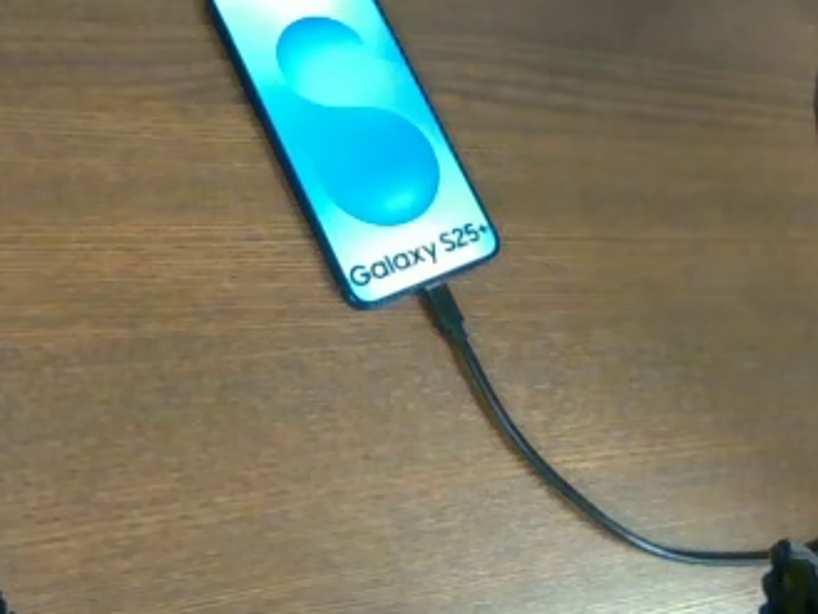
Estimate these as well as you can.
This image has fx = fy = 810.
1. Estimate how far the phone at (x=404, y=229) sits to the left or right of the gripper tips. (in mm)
right by 5 millimetres
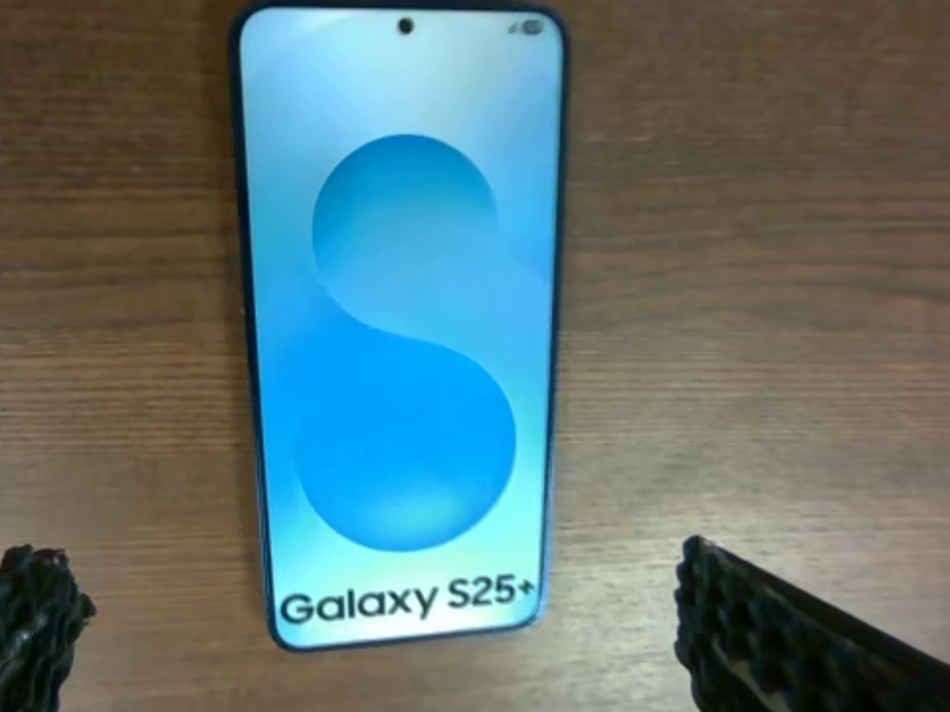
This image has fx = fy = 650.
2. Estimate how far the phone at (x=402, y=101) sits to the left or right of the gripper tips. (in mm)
right by 5 millimetres
